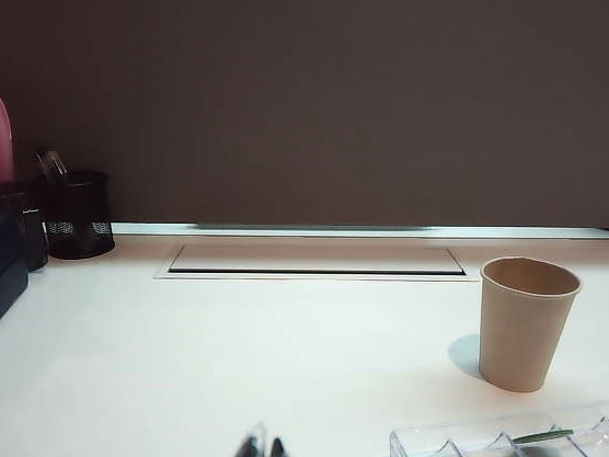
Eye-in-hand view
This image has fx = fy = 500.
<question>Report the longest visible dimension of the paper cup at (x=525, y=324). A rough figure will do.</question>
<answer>11 centimeters.</answer>
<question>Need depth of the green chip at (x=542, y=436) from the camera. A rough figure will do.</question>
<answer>32 centimeters.</answer>
